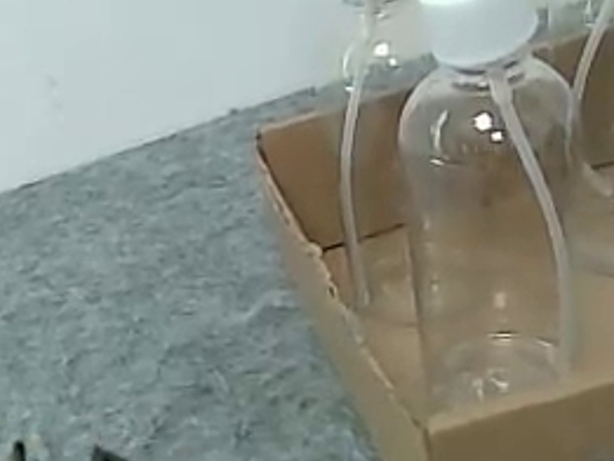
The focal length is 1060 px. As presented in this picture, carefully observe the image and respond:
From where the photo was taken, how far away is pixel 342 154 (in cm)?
33.3

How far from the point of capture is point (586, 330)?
0.331 meters

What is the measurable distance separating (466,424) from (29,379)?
176mm

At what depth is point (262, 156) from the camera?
35.4cm

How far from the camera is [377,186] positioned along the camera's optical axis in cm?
37.1

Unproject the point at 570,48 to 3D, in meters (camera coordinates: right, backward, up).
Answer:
(0.084, -0.368, 0.059)

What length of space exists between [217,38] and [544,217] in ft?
0.764

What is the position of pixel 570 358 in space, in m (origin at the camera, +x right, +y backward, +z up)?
(0.074, -0.316, -0.037)

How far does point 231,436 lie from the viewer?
314mm

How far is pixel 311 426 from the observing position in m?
0.313

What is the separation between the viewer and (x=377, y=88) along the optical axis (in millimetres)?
315

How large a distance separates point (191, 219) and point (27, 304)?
2.96 inches

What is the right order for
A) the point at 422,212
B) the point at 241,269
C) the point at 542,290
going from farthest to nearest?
1. the point at 241,269
2. the point at 542,290
3. the point at 422,212

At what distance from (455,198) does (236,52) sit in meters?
0.240

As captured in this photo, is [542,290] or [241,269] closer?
[542,290]

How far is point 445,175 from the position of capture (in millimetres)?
263

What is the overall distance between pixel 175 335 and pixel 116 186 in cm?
11.9

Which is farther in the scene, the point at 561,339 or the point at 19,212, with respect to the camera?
the point at 19,212

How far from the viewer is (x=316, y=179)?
365mm

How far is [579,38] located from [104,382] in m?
0.190

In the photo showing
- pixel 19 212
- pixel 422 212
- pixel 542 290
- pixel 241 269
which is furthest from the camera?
pixel 19 212

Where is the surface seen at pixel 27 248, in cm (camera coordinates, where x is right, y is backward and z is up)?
(-11.5, -42.8, -0.7)
